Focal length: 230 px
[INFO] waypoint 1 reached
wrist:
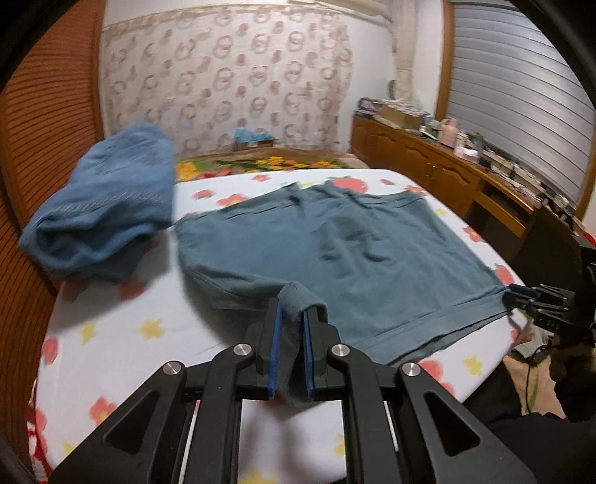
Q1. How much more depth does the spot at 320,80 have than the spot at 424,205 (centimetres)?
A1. 138.0

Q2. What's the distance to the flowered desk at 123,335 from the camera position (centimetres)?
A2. 15.6

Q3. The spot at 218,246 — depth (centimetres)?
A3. 24.8

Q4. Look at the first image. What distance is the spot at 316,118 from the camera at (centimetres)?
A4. 193.9

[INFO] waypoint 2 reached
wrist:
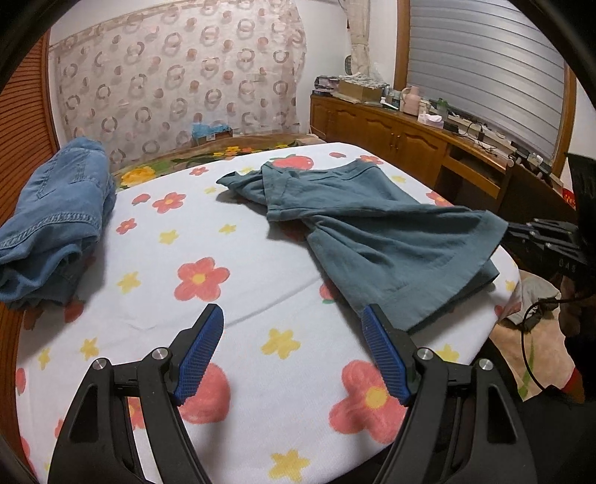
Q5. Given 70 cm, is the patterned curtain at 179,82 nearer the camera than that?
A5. No.

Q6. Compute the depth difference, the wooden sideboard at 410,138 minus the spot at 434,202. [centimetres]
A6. 84.7

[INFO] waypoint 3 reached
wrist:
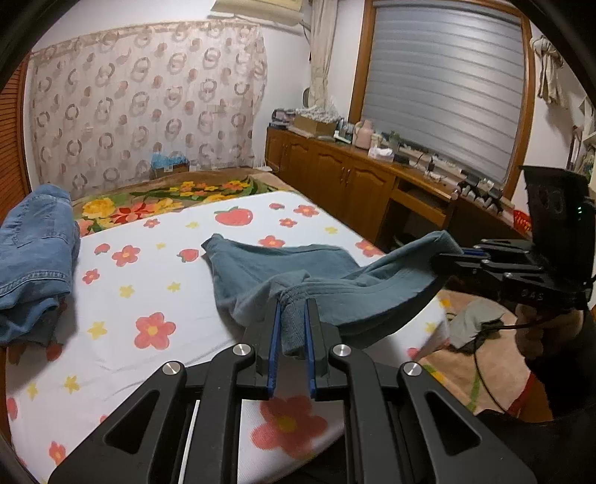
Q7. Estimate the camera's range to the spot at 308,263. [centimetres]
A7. 31.6

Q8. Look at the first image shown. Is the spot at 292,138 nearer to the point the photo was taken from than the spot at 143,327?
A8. No.

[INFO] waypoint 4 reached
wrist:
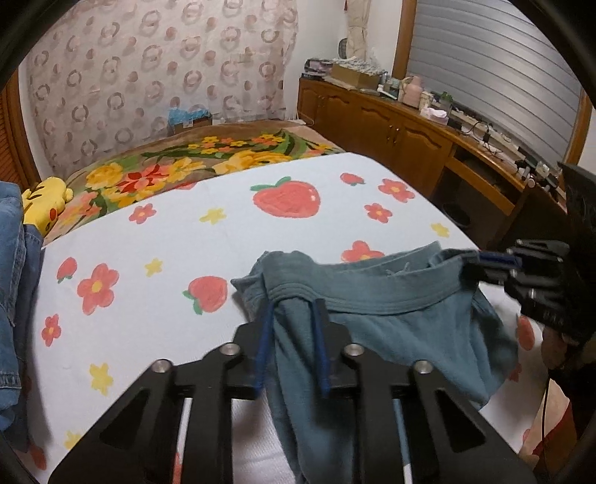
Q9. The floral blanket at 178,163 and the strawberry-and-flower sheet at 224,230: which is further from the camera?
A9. floral blanket

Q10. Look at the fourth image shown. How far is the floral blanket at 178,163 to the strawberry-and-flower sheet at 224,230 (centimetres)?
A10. 81.1

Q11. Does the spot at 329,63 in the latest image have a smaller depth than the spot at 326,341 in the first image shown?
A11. No.

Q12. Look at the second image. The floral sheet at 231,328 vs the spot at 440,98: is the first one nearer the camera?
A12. Yes.

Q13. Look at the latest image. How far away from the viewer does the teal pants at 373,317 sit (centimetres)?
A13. 13.4

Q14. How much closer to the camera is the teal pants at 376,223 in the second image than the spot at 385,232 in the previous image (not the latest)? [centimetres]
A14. 117.4

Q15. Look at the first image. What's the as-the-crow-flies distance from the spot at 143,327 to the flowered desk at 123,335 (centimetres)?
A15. 2.3

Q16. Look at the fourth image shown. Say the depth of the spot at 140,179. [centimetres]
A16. 73.7

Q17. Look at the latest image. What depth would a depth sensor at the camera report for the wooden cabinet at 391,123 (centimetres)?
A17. 111.9

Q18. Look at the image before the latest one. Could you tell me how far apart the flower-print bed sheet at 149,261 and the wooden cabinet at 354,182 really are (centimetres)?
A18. 139.1

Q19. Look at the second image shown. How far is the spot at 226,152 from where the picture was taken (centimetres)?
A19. 115.5

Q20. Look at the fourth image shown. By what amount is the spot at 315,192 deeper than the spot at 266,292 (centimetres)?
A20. 13.2

